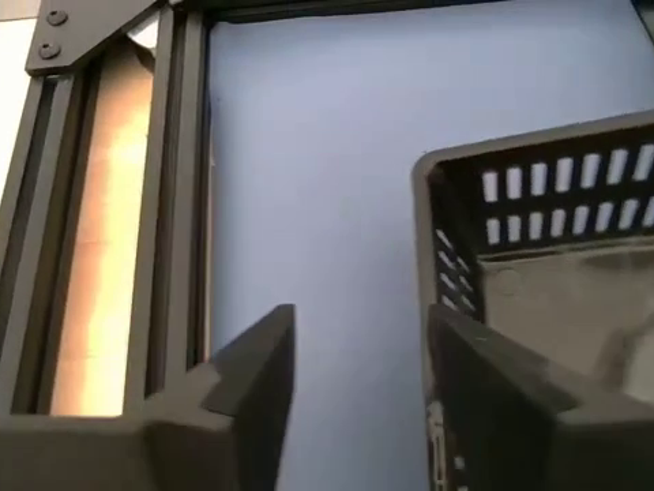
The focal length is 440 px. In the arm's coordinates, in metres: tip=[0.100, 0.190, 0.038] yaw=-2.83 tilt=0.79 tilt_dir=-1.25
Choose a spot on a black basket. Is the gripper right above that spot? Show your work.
Black basket: at (585, 239)
Spot straight below the gripper: (352, 363)
Gap right in the picture ≈ 0.085 m
Gap up in the picture ≈ 0.041 m
Picture right, in the arm's axes = (cos(yaw), sin(yaw)) = (cos(-2.83), sin(-2.83)) = (-0.952, -0.307)
Picture up, in the arm's axes = (-sin(yaw), cos(yaw)) = (0.307, -0.952)
Move = gap right × picture right + gap up × picture up = 0.085 × (-0.952, -0.307) + 0.041 × (0.307, -0.952) = (-0.068, -0.065) m
Target = tip + move = (0.100, 0.190) + (-0.068, -0.065) = (0.032, 0.125) m
Length of the move = √((-0.068)² + (-0.065)²) = 0.094 m
Lined up (within 0.02 m)? 0.094 ≥ 0.02, so no
